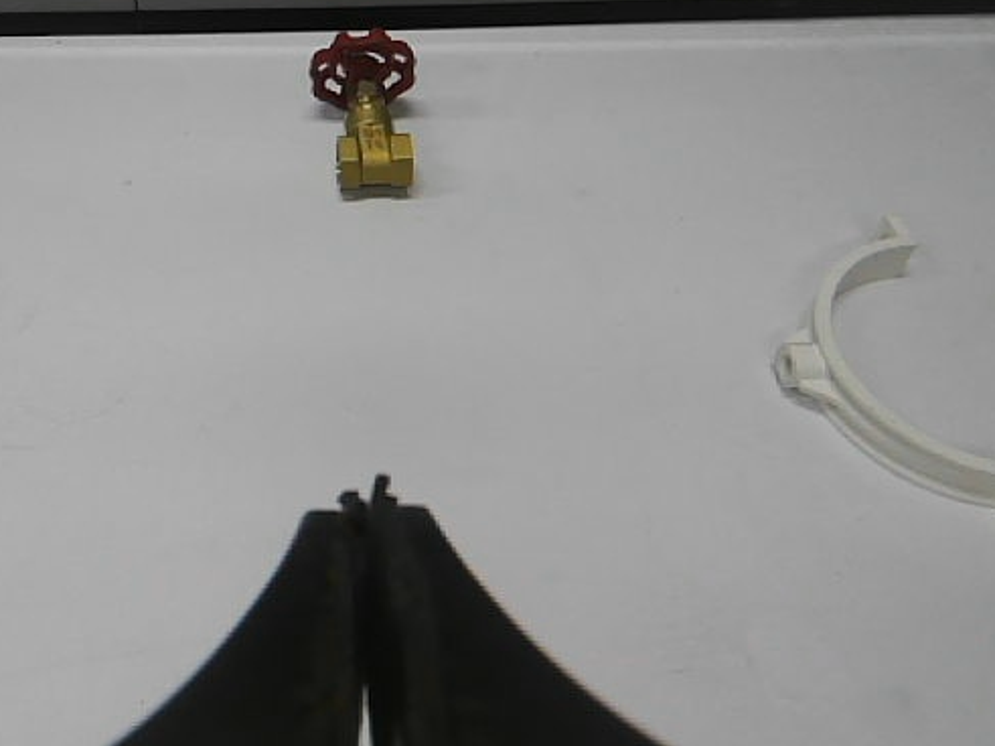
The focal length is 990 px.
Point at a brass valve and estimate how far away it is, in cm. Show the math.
Pixel: (361, 71)
Opposite edges: (361, 36), (367, 185)
Apparent size = √((367 - 361)² + (185 - 36)²) = 149 px
Physical size ≈ 7.3 cm
Distance = focal length · physical size / apparent size = 990 · 7.3 / 149 = 48.5 cm
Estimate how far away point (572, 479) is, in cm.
37.1
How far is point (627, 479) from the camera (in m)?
0.37
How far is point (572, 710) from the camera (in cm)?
7.7
